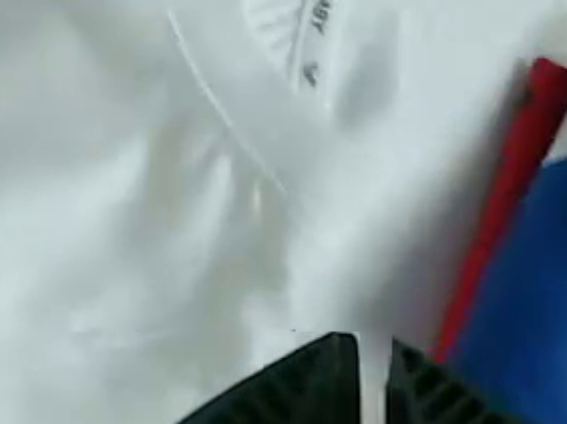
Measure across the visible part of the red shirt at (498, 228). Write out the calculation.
Physical size ≈ 9.1 cm
Edges: (455, 346), (559, 63)
Size in pixels = √((559 - 455)² + (346 - 63)²) = 302 px
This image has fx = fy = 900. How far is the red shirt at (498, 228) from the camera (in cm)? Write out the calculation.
Distance = focal length × physical size / size in pixels = 900 × 9.1 / 302 = 27.1 cm
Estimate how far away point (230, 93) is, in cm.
24.3
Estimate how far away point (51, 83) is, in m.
0.23
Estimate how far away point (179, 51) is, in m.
0.24
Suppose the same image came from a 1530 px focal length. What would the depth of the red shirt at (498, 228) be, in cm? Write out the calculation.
Distance = focal length × physical size / size in pixels = 1530 × 9.1 / 302 = 46.1 cm
